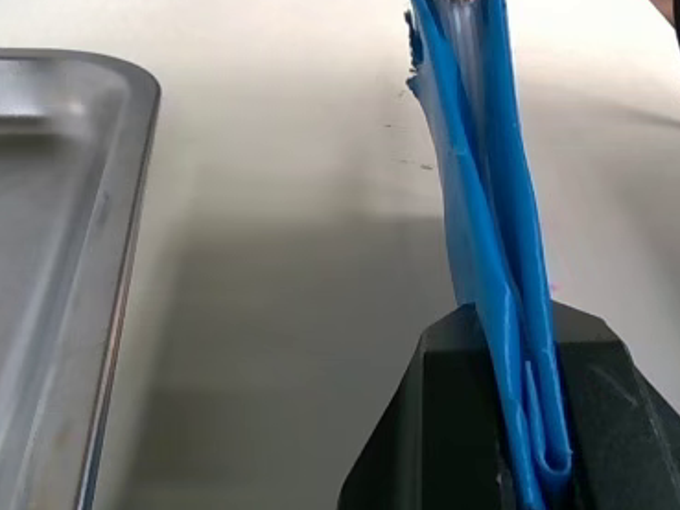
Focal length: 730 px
* **the spot at pixel column 448, row 63 distance from viewpoint:** 11.9 cm.
* **depth of the spot at pixel column 321, row 293:** 21.2 cm.
* **camera range gap the spot at pixel column 196, row 225 over the spot at pixel column 417, row 376:** 17.4 cm.
* **camera-to-spot at pixel column 52, row 503 distance:** 12.2 cm.
* **sensor-to-spot at pixel column 82, row 221 distance:** 23.9 cm.
* **distance camera to the spot at pixel column 601, row 234:** 23.8 cm.
* **the spot at pixel column 417, row 376–the spot at pixel column 601, row 234 distance:** 18.5 cm.
